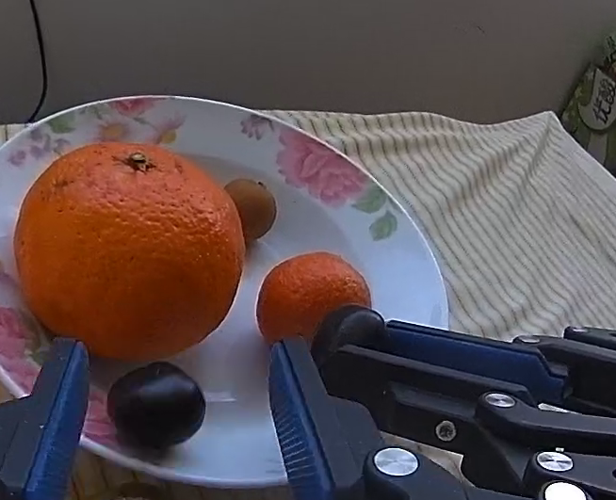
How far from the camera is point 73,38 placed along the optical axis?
419 millimetres

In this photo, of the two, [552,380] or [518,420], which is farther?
[552,380]

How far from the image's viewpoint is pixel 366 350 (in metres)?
0.142

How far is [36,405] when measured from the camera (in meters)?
0.089

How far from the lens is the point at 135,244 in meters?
0.151

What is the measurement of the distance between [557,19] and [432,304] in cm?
63.9

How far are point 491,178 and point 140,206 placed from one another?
0.268 m

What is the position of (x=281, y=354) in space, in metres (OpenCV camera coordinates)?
(-0.005, 0.021, 0.116)

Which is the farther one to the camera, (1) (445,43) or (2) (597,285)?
(1) (445,43)

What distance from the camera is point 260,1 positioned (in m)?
0.478

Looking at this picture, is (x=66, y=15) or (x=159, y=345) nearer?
(x=159, y=345)

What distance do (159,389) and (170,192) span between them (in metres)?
0.057

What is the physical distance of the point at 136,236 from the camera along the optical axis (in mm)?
151

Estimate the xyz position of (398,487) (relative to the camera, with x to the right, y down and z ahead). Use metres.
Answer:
(0.014, 0.034, 0.079)

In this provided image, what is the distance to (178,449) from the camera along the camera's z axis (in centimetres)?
14.7

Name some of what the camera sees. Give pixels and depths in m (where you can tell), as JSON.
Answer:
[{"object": "dark plum", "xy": [155, 408], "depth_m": 0.135}, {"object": "small mandarin", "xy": [309, 295], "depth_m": 0.190}, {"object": "small brown fruit", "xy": [252, 210]}, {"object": "floral white plate", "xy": [413, 266], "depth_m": 0.230}]

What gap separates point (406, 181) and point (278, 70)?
268mm

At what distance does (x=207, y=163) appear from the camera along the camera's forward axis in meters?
0.250
